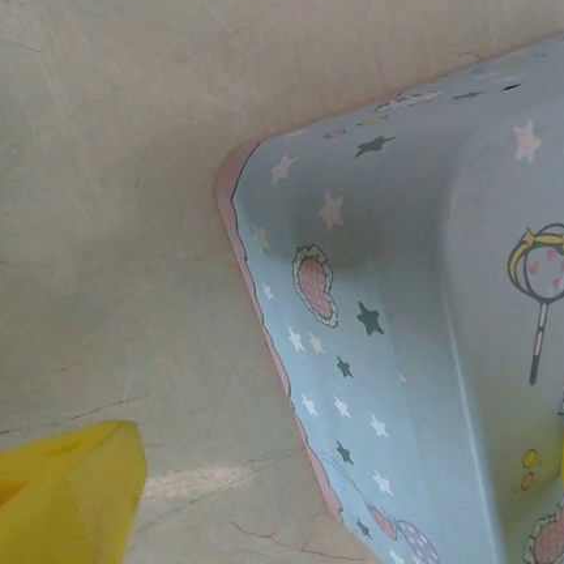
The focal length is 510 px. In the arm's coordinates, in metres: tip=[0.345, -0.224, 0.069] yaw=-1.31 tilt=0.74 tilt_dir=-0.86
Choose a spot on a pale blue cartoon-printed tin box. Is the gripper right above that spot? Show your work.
Pale blue cartoon-printed tin box: pixel (458, 264)
Spot straight below the gripper: (223, 366)
Gap right in the image ≈ -0.004 m
Gap up in the image ≈ 0.037 m
Image right, in the arm's axes = (cos(yaw), sin(yaw)) = (cos(-1.31), sin(-1.31)) = (0.258, -0.966)
Image up, in the arm's axes = (-sin(yaw), cos(yaw)) = (0.966, 0.258)
Move = gap right · image right + gap up · image up = -0.004 · (0.258, -0.966) + 0.037 · (0.966, 0.258) = (0.035, 0.013) m
Target = tip + move = (0.345, -0.224) + (0.035, 0.013) = (0.380, -0.211) m
Distance to move = √(0.035² + 0.013²) = 0.037 m
Lined up (within 0.02 m)? 0.037 ≥ 0.02, so no
